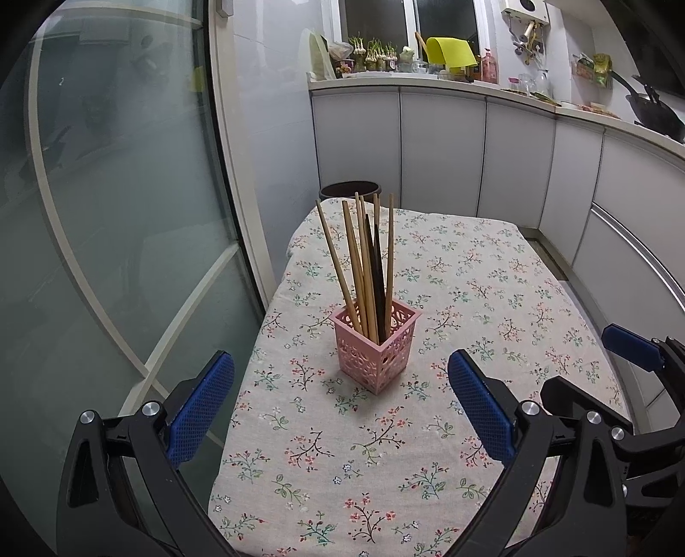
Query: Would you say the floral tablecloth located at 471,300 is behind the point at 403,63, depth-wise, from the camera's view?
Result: no
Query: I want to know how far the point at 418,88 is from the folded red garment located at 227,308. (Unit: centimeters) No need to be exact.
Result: There isn't a folded red garment in this view.
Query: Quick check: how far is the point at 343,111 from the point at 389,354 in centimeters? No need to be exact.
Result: 112 cm
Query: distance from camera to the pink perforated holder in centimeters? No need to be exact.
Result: 26 cm
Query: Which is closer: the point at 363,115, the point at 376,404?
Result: the point at 376,404
